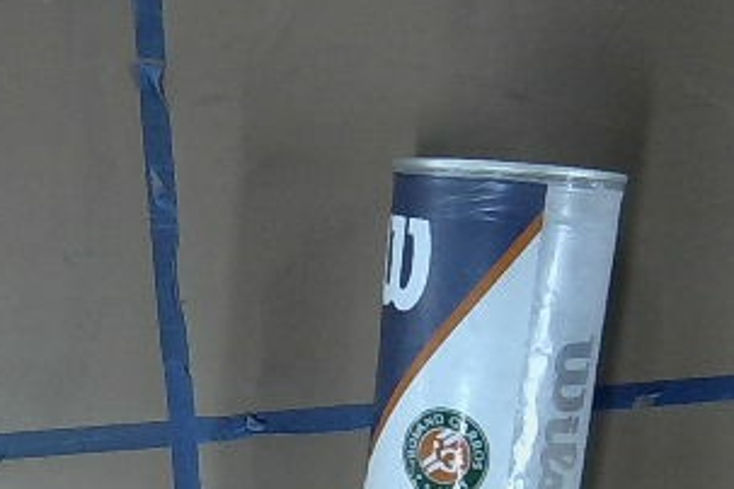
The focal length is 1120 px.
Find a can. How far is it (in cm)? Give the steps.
Position in the image: (500, 248)
Endpoints: (369, 462), (579, 484)
Size in the image = sqrt((579 - 369)^2 + (484 - 462)^2) = 211 px
Actual size: about 7.0 cm
Depth = focal length * actual size / size in the image = 1120 * 7.0 / 211 = 37.2 cm
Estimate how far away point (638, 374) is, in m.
0.43
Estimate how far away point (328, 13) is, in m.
0.40
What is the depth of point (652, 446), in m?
0.44
